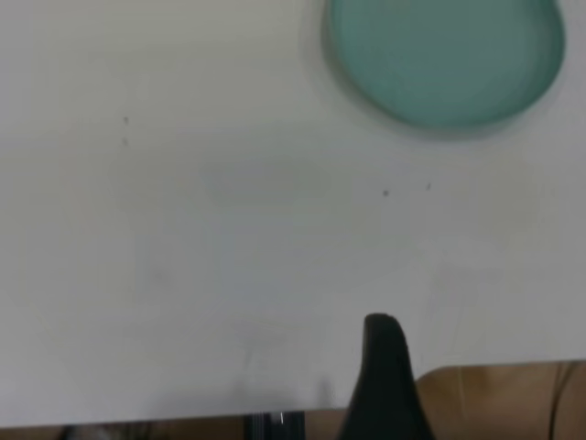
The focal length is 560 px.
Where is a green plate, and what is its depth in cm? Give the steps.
Location: (447, 56)
Opposite edges: (339, 66), (560, 66)
Apparent size = 560 - 339 = 221 px
Physical size ≈ 18.1 cm
Distance from the camera = focal length × physical size / apparent size = 560 × 18.1 / 221 = 45.9 cm
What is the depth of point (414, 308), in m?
0.413
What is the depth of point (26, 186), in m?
0.416
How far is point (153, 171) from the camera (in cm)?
42.7
